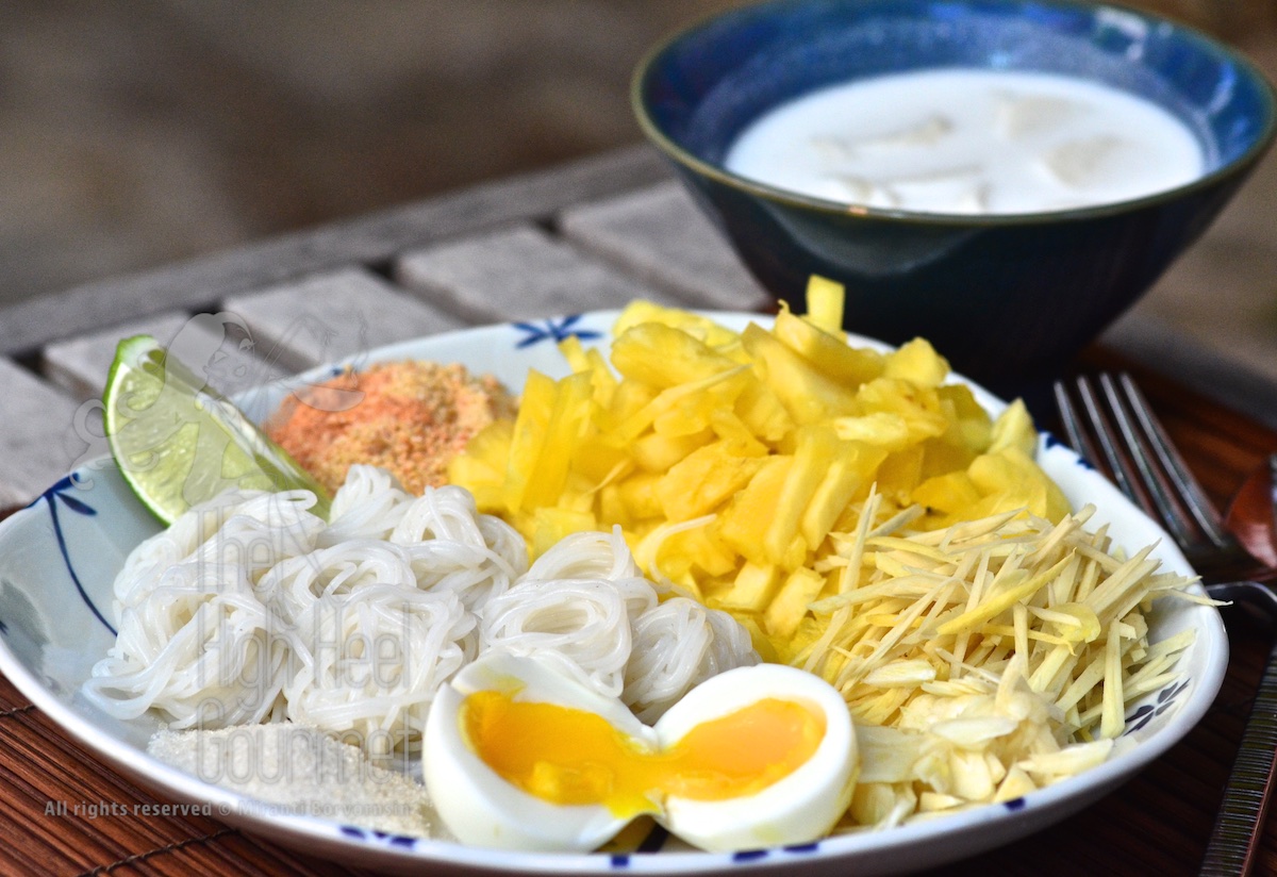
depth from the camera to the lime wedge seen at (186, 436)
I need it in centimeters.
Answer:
41.4 cm
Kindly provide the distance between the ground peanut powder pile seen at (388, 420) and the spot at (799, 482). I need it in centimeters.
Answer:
9.8 cm
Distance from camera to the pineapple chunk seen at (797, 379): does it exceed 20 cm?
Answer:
Yes
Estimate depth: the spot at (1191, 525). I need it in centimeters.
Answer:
43.2 cm
